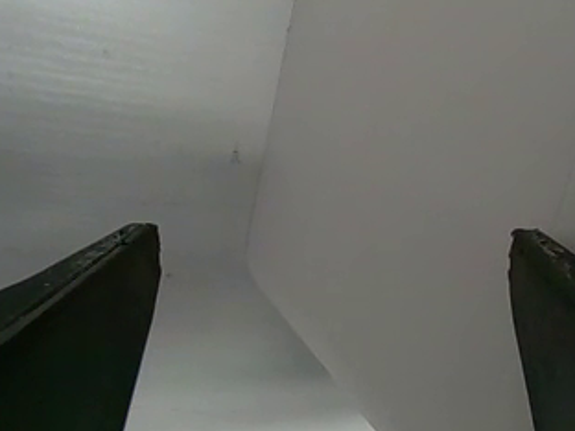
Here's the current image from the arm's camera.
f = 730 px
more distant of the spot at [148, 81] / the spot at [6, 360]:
The spot at [148, 81].
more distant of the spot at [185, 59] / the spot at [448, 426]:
The spot at [185, 59].
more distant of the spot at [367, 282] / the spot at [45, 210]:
The spot at [45, 210].
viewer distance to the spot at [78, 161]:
0.259 m.
